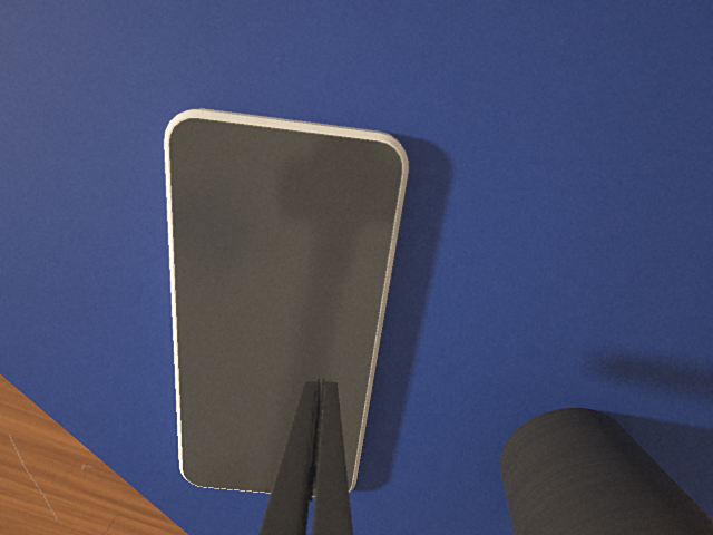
How far off is the spot at pixel x=198, y=237 from whoever took this picture? (in centimetres) Answer: 14.5
The phone at x=274, y=282 from the spot at pixel x=27, y=12, distance? (in centimetres) Answer: 10.2
Assess if the spot at pixel x=464, y=370 is at a larger distance from the camera than the phone at x=274, y=282. Answer yes or no. Answer: yes
What's the range from the camera to the spot at pixel x=94, y=167? (in centimetres) Answer: 14.4
